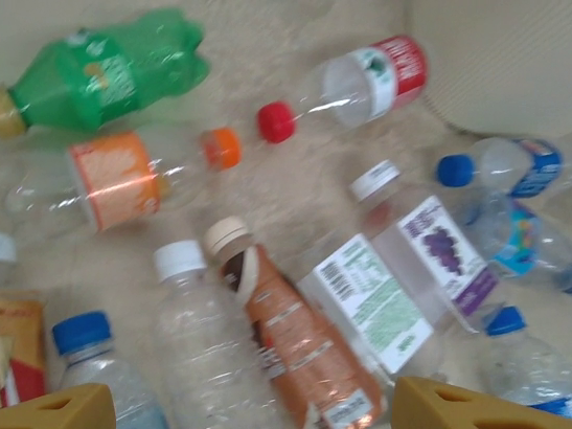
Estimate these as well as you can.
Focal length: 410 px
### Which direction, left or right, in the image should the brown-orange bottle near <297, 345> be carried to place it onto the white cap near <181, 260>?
Left

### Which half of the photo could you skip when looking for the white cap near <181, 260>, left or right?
Right

